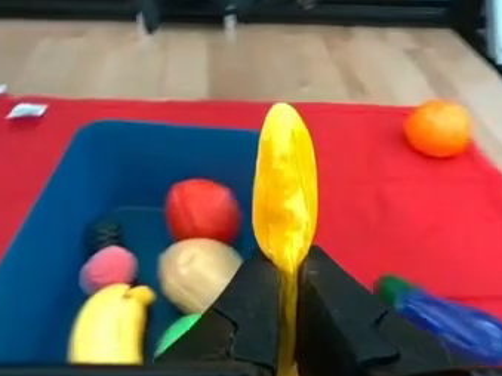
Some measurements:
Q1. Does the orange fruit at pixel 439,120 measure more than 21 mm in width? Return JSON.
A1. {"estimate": true}

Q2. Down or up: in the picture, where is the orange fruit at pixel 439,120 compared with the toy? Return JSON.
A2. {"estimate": "up"}

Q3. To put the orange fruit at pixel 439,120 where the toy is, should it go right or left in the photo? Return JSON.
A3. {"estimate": "left"}

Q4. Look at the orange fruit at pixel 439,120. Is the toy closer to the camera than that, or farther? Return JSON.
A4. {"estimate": "closer"}

